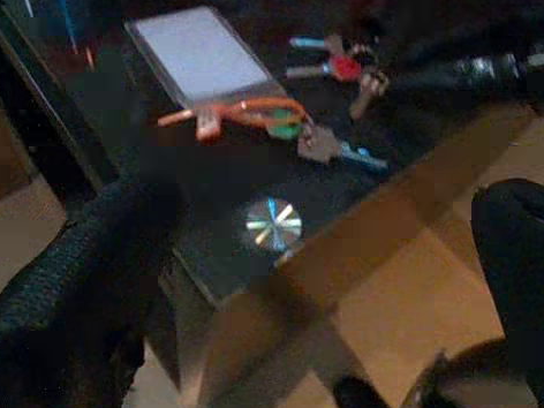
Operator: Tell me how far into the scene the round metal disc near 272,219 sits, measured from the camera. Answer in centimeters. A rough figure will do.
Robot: Looks like 26 cm.
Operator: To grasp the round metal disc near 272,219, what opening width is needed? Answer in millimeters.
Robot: Around 31 mm, I'd say.
